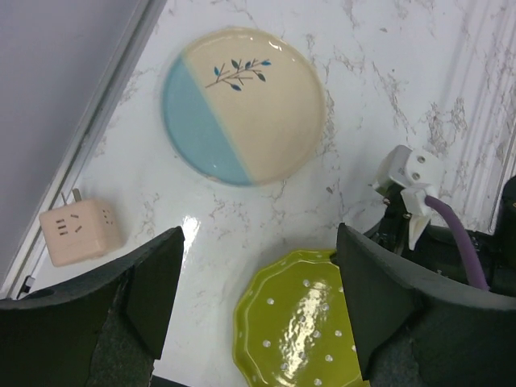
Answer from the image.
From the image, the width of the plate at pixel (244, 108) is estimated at 8.2 inches.
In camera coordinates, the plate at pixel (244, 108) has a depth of 15.9 inches.
